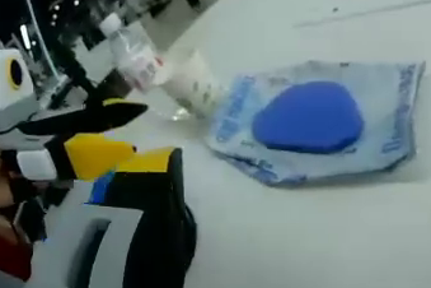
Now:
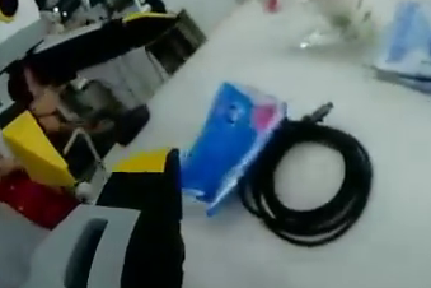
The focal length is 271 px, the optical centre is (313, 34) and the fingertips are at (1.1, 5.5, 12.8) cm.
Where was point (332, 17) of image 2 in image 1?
[177, 99]
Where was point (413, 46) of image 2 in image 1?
[242, 125]
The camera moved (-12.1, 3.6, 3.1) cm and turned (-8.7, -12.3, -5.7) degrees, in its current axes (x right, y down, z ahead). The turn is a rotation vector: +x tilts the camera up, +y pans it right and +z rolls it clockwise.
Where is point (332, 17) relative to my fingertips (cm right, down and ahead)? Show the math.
Same point in image 1: (177, 99)
Lens distortion: too large to triangulate
Depth by eye: about 28.8 cm
Right of the camera = (x - centre x) * depth / focal length = (332 - 313) * 28.8 / 271 = 2.0 cm
Down from the camera = (y - centre y) * depth / focal length = (17 - 34) * 28.8 / 271 = -1.8 cm
Offset = (right, down, depth) - fingertips = (2.0, -1.8, 28.8) - (1.1, 5.5, 12.8) = (0.9, -7.3, 16.0) cm
Is that point where the fingertips would close? no
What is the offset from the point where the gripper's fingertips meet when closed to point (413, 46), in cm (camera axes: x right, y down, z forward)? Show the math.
Same point in image 1: (242, 125)
Lens distortion: too large to triangulate
Depth by eye: about 25.3 cm
Right of the camera: about 9.9 cm
Down from the camera: about 1.2 cm
Offset = (right, down, depth) - fingertips = (9.9, 1.2, 25.3) - (1.1, 5.5, 12.8) = (8.8, -4.3, 12.5) cm
Is that point where the fingertips would close? no
